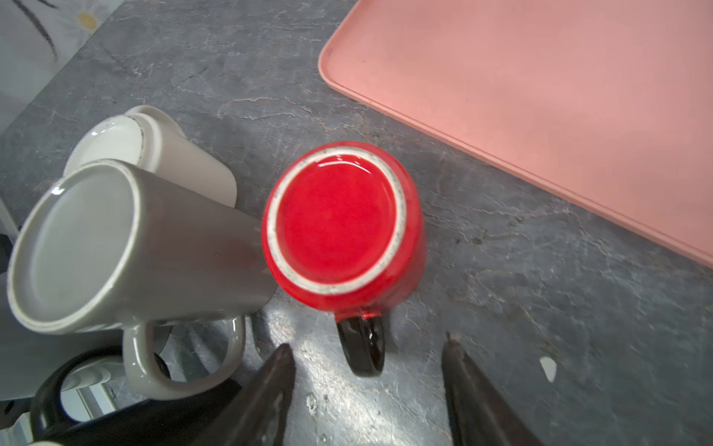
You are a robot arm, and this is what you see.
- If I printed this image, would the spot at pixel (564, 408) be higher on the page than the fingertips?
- no
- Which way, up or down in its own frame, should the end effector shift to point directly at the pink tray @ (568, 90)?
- up
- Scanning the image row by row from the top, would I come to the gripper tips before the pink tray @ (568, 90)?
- no
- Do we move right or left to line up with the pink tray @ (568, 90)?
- right
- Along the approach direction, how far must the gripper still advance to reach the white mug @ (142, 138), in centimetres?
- 11 cm
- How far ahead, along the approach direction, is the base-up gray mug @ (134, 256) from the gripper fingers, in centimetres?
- 3 cm
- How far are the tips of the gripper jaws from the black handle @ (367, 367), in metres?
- 0.05 m
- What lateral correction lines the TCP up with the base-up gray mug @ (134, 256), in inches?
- 4 in left
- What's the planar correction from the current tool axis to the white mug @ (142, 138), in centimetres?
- 15 cm left, 5 cm up
